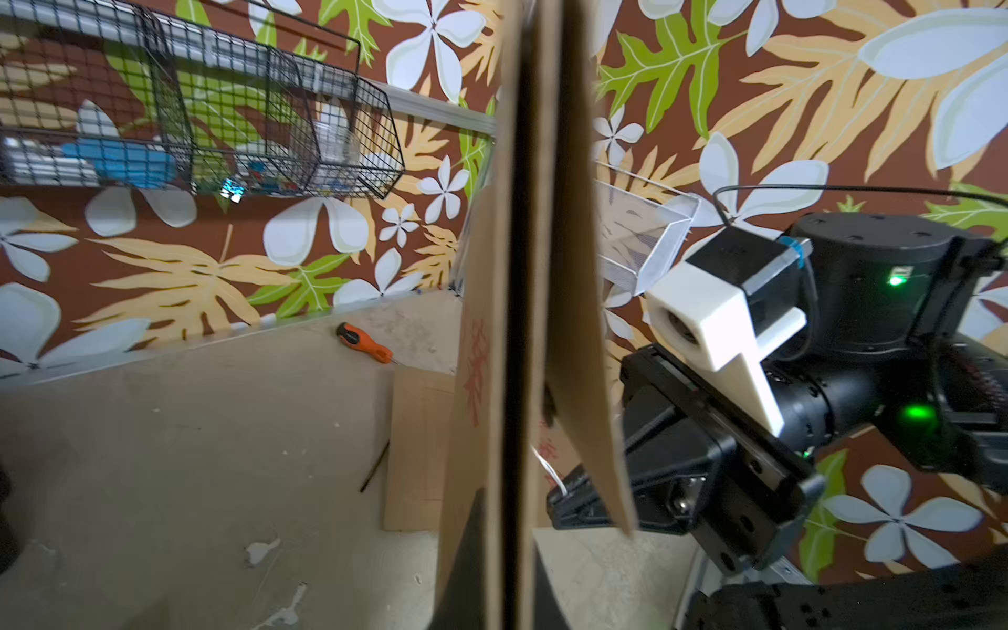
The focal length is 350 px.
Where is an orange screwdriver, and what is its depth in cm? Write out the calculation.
Location: (352, 335)
Edge pixels: (335, 328), (392, 357)
Apparent size = √((392 − 335)² + (357 − 328)²) = 64 px
Actual size ≈ 11.2 cm
Distance from the camera = focal length × actual size ÷ apparent size = 350 × 11.2 ÷ 64 = 61.2 cm
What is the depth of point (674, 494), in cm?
18.1
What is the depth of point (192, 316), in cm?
55.6
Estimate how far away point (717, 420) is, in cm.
17.4
